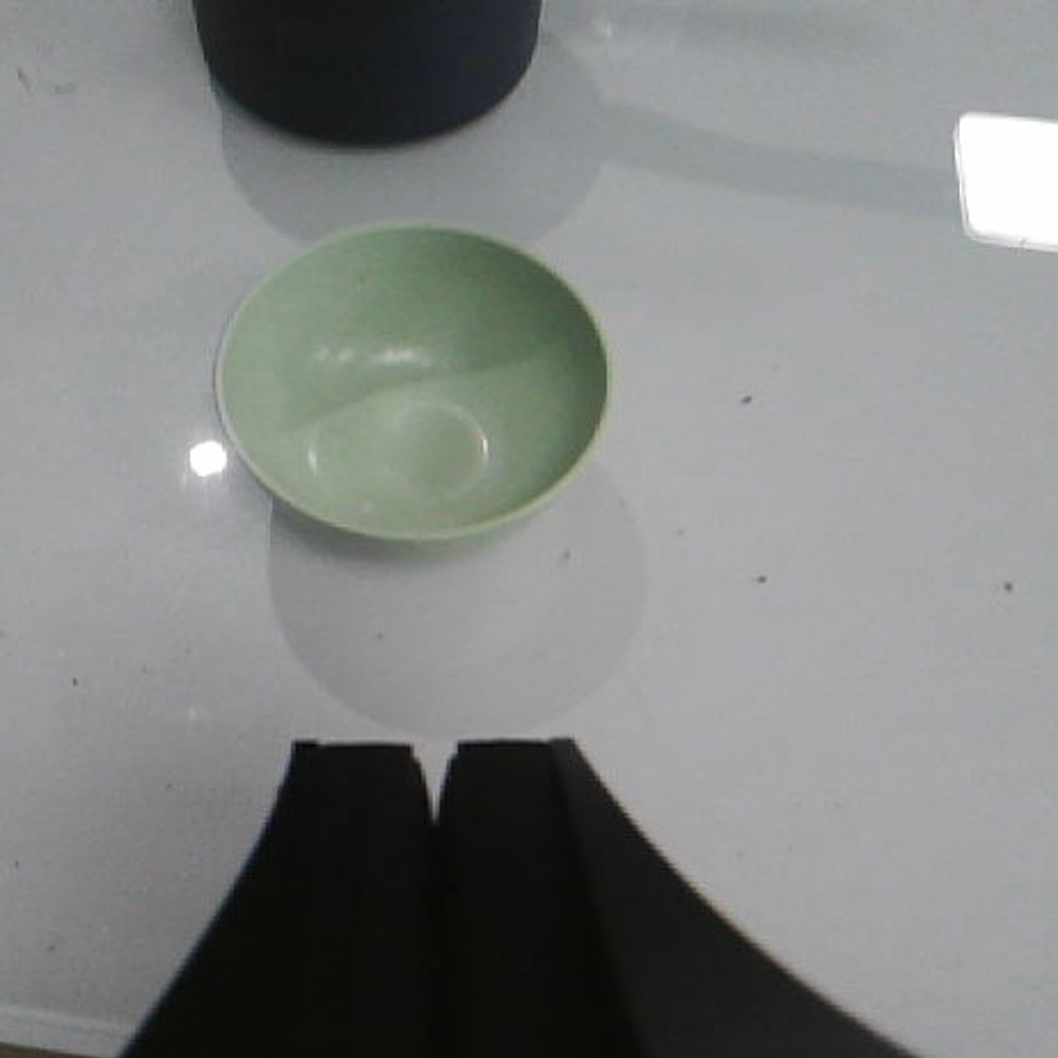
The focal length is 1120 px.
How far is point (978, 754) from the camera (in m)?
0.38
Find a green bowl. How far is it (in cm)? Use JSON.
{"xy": [413, 376], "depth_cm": 45.3}
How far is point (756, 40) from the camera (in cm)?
55.5
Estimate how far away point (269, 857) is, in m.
0.09
